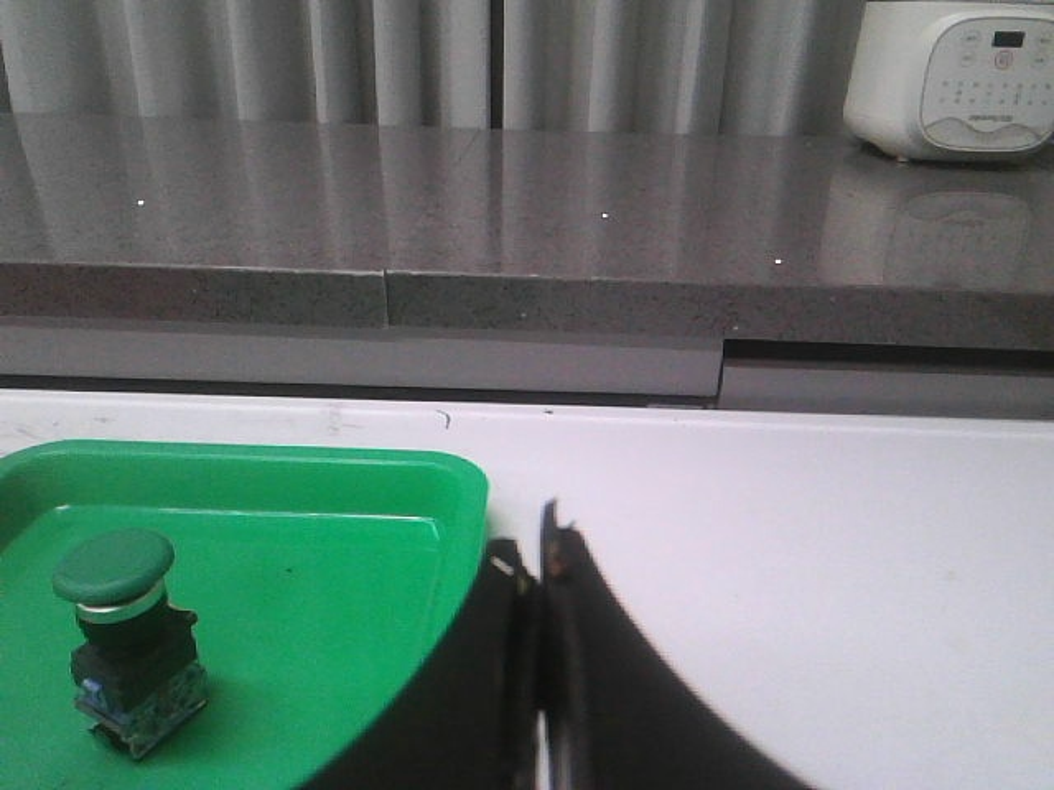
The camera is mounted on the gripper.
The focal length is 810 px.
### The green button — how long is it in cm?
8.2 centimeters

